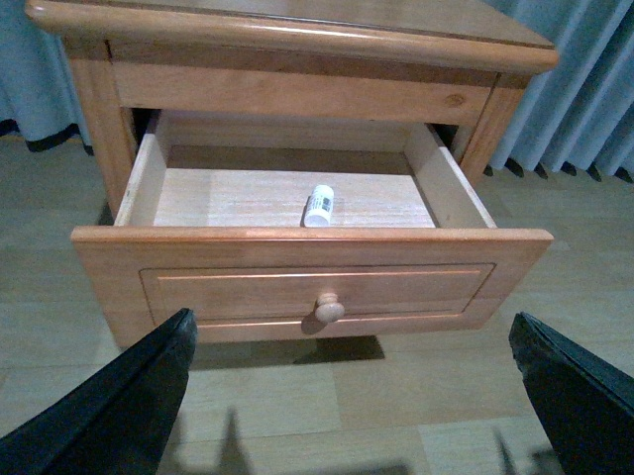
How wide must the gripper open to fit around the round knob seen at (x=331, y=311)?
2.2 cm
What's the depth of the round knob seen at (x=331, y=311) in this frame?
32.8 cm
